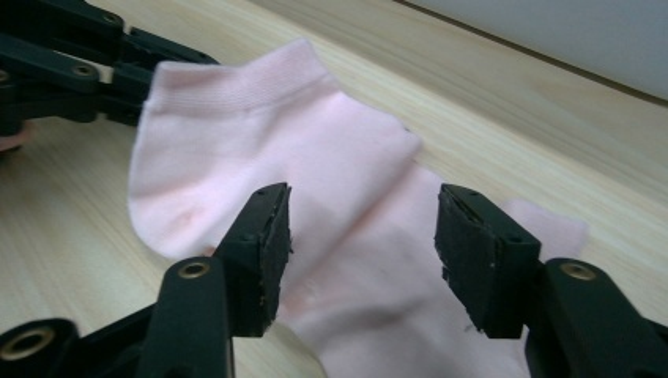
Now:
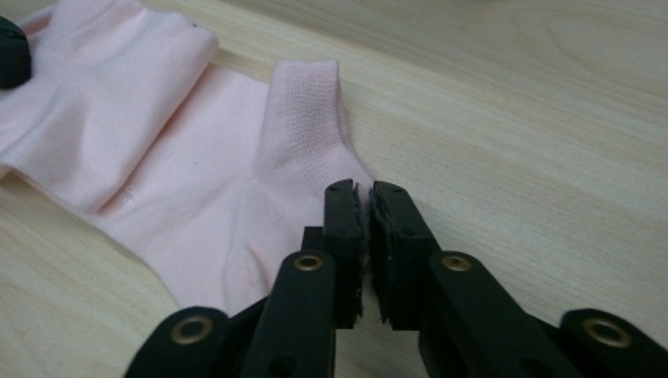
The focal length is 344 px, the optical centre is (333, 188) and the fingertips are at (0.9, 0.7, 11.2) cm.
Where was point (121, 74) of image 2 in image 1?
[327, 160]
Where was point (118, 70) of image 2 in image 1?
[325, 155]
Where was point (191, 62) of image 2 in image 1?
[398, 163]
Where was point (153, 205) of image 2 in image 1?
[335, 307]
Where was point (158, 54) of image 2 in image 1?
[370, 150]
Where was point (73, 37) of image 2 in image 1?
[274, 107]
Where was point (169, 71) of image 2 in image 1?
[377, 169]
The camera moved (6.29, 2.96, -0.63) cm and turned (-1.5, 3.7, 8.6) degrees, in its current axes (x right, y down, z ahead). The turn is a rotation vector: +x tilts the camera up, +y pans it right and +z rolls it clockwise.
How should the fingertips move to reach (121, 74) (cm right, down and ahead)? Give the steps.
Same point in image 1: (327, 160)
Lens distortion: small
Without the rotation = (327, 160) rotated by (1.5, -3.7, -8.6) degrees = (300, 154)
Parallax in x = 300 - 121 = 179 px
Pixels from centre = 300 - 333 = -33 px
Depth = (focal length * move right - pixels from centre * move ahead) / parallax = (344 * 6.29 - (-33) * (-0.63)) / 179 = (2163.76 - 20.79) / 179 = 2142.97 / 179 = 12.0 cm
Right of the camera = (x - centre x) * depth / focal length = (121 - 333) * 12.0 / 344 = -7.4 cm
Down from the camera = (y - centre y) * depth / focal length = (74 - 188) * 12.0 / 344 = -4.0 cm
Offset = (right, down, depth) - fingertips = (-7.4, -4.0, 12.0) - (0.9, 0.7, 11.2) = (-8.3, -4.7, 0.8) cm
Would the fingertips close on that exact spot? no
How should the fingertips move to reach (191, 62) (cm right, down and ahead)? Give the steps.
Same point in image 1: (398, 163)
Lens distortion: small
Without the rotation = (398, 163) rotated by (1.5, -3.7, -8.6) degrees = (370, 147)
Parallax in x = 370 - 191 = 179 px
Pixels from centre = 370 - 333 = 37 px
Depth = (focal length * move right - pixels from centre * move ahead) / parallax = (344 * 6.29 - 37 * (-0.63)) / 179 = (2163.76 - (-23.31)) / 179 = 2187.07 / 179 = 12.2 cm
Right of the camera = (x - centre x) * depth / focal length = (191 - 333) * 12.2 / 344 = -5.0 cm
Down from the camera = (y - centre y) * depth / focal length = (62 - 188) * 12.2 / 344 = -4.5 cm
Offset = (right, down, depth) - fingertips = (-5.0, -4.5, 12.2) - (0.9, 0.7, 11.2) = (-5.9, -5.2, 1.0) cm
Would the fingertips close on that exact spot? no
